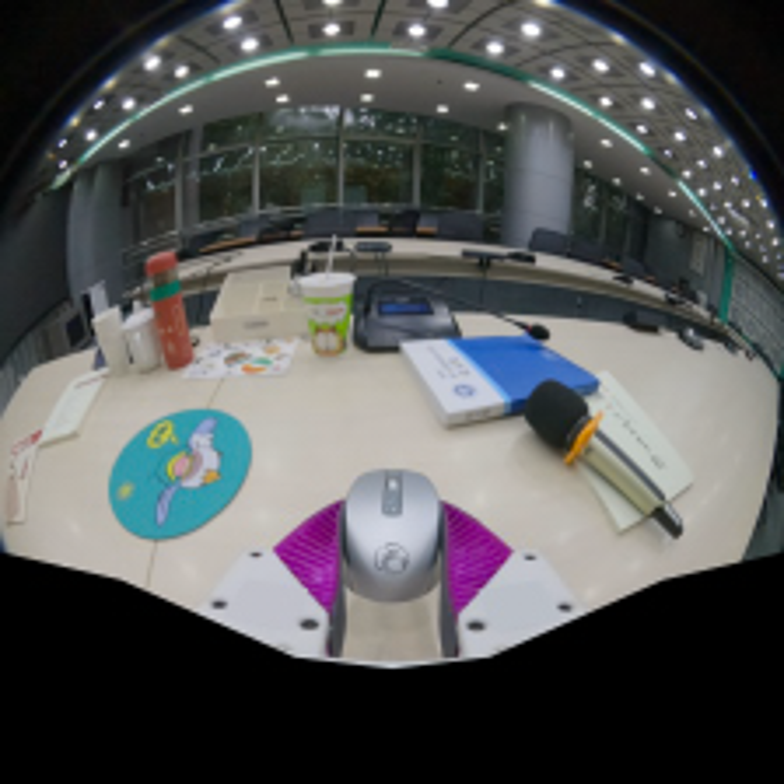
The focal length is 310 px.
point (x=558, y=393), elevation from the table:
2.8 inches.
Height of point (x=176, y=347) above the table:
1.7 inches.
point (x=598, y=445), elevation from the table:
1.9 inches.
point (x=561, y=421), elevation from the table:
2.1 inches.
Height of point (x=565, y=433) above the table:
1.7 inches.
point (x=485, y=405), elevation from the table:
1.1 inches.
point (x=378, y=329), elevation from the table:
1.3 inches.
